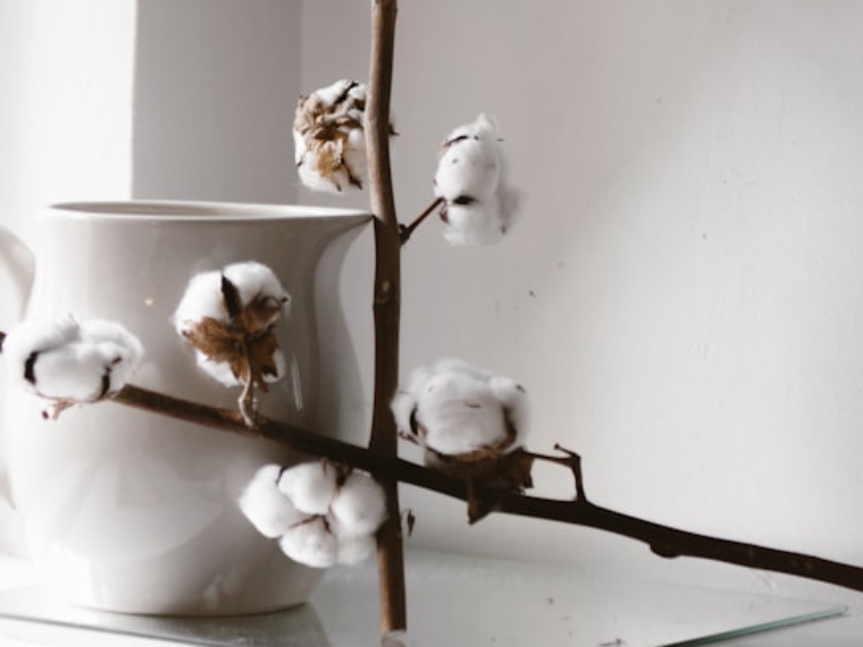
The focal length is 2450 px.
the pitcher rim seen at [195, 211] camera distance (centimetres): 92.0
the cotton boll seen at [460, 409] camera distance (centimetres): 78.1
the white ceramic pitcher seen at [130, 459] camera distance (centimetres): 83.8
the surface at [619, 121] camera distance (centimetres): 97.2
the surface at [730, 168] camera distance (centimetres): 94.3
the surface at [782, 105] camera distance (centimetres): 93.2
